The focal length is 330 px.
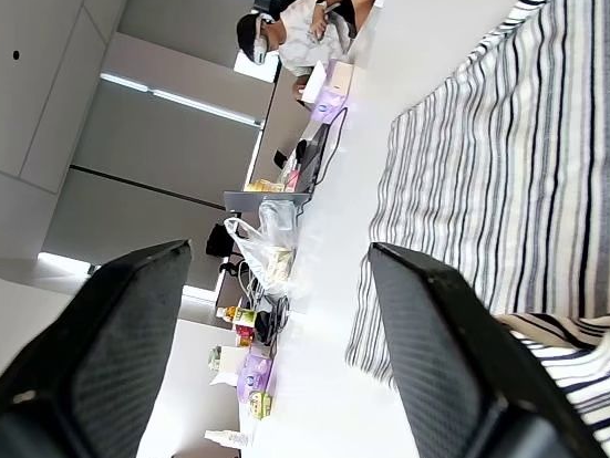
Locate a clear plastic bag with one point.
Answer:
(262, 249)

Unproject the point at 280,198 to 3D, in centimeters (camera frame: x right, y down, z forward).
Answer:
(-7.1, -8.8, 96.5)

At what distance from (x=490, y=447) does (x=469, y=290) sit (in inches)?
1.08

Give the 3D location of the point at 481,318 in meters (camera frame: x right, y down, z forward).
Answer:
(0.032, 0.016, 0.063)

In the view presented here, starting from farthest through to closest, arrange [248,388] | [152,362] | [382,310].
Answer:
[248,388] > [382,310] > [152,362]

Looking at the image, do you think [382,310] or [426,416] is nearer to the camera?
[426,416]

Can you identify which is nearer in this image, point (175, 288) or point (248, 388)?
point (175, 288)

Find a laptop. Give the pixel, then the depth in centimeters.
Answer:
(258, 198), 95.9 centimeters

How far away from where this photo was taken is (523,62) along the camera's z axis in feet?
0.794

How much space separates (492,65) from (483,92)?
2.0 cm

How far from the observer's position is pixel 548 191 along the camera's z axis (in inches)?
7.63

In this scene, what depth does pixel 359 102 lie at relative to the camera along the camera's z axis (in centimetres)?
69.6

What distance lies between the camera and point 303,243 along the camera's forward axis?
2.853 ft

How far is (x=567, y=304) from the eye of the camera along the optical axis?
166mm

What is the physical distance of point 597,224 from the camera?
0.164m

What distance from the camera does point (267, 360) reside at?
0.819 meters

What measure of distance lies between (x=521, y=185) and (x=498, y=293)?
0.223 ft

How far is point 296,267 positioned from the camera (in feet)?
2.854

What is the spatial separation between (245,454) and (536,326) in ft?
2.970
